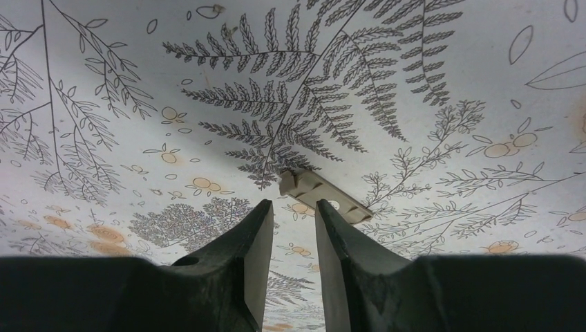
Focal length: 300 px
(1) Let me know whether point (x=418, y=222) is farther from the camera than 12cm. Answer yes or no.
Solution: Yes
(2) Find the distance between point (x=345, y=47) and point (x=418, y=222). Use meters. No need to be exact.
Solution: 0.12m
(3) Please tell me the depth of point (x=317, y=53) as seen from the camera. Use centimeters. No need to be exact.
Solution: 10cm
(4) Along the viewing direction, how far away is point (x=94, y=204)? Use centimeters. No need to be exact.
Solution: 21cm
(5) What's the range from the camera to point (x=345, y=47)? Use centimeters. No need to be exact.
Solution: 10cm
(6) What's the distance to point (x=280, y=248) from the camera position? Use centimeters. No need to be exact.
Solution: 23cm
